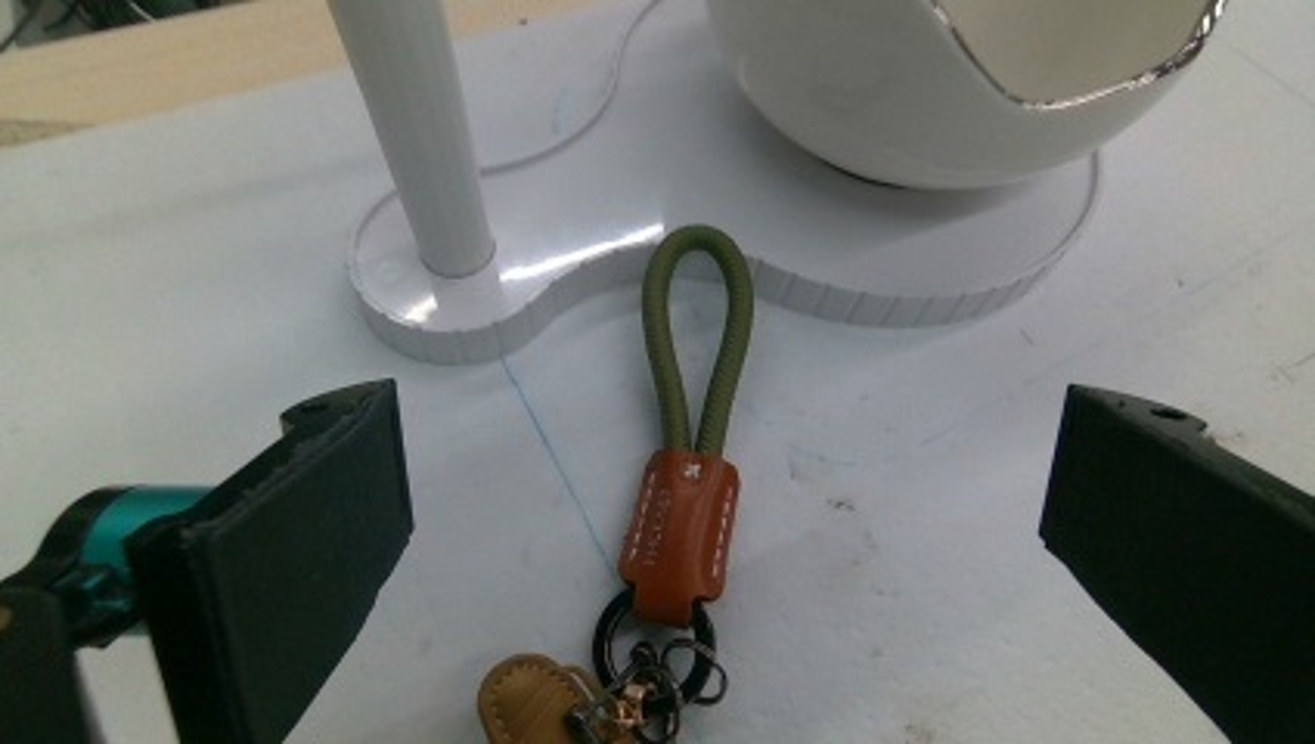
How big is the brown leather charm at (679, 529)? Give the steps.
True size ≈ 3.8 cm
Opposite edges: (663, 621), (694, 453)
Size in pixels = √((694 - 663)² + (621 - 453)²) = 171 px
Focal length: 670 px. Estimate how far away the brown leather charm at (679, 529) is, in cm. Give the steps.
Distance from the camera = focal length · true size / size in pixels = 670 · 3.8 / 171 = 14.9 cm
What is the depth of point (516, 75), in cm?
23.1
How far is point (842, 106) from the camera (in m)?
0.164
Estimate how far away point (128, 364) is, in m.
0.173
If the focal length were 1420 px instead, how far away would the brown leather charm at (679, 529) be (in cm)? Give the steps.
Distance from the camera = focal length · true size / size in pixels = 1420 · 3.8 / 171 = 31.6 cm
